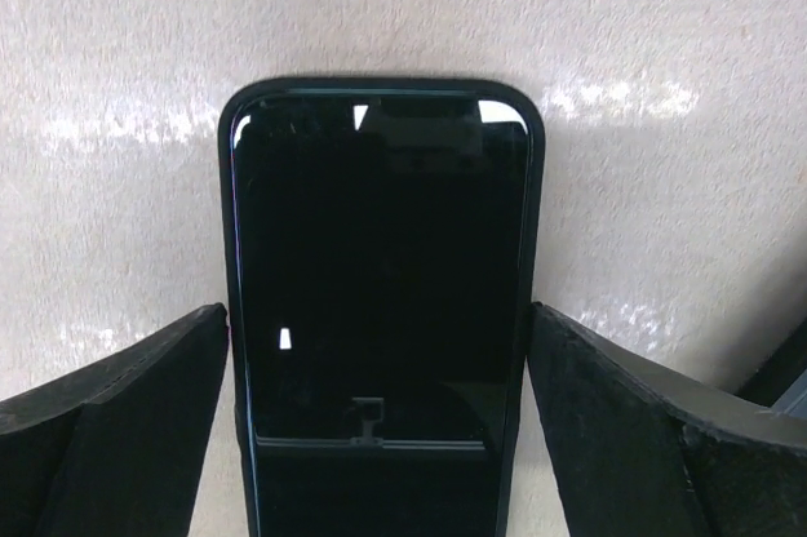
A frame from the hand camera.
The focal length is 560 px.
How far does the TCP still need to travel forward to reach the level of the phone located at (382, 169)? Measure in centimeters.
2.0 centimeters
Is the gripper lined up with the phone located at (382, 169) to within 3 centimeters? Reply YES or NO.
NO
